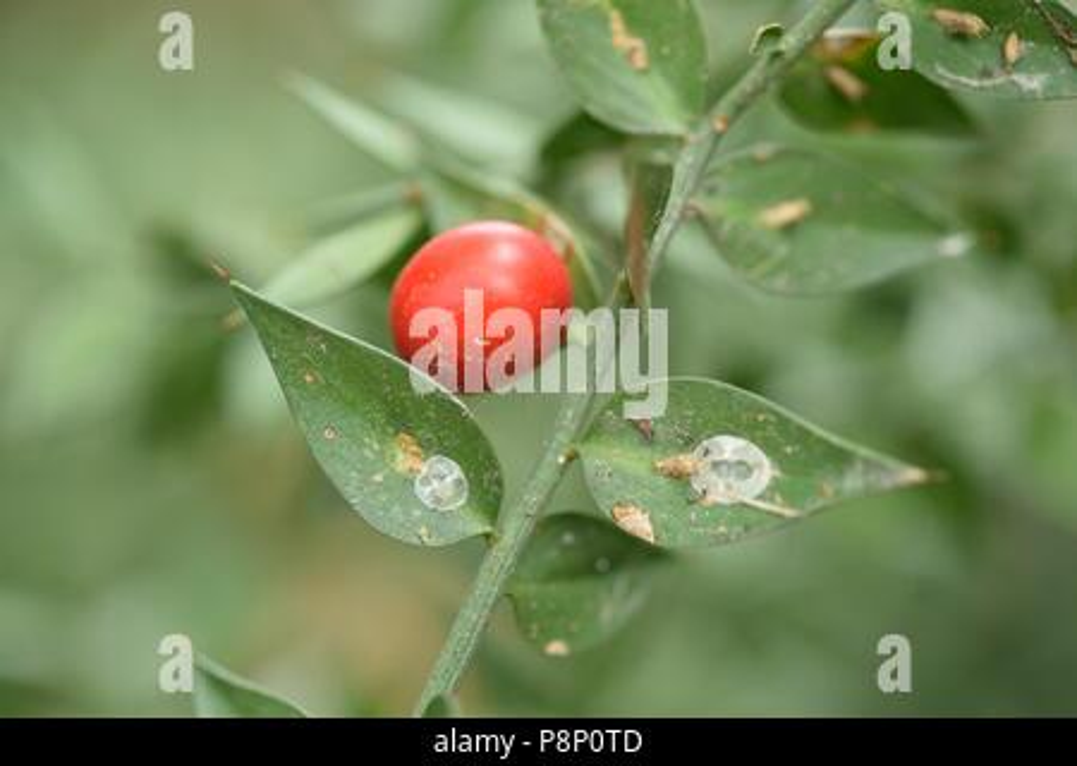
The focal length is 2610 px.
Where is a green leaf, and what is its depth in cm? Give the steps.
Pixel: (688, 484)
Edges: (585, 465), (925, 472)
Apparent size = sqrt((925 - 585)^2 + (472 - 465)^2) = 340 px
Actual size: about 2.1 cm
Depth = focal length * actual size / apparent size = 2610 * 2.1 / 340 = 16.1 cm
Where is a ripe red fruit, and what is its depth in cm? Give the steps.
Pixel: (475, 298)
Edges: (398, 350), (556, 252)
Apparent size = sqrt((556 - 398)^2 + (350 - 252)^2) = 186 px
Actual size: about 1.2 cm
Depth = focal length * actual size / apparent size = 2610 * 1.2 / 186 = 16.8 cm
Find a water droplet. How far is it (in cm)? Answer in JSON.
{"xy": [731, 470], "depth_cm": 16.0}
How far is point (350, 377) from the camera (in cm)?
16.2
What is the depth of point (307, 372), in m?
0.160
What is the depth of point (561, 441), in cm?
16.5
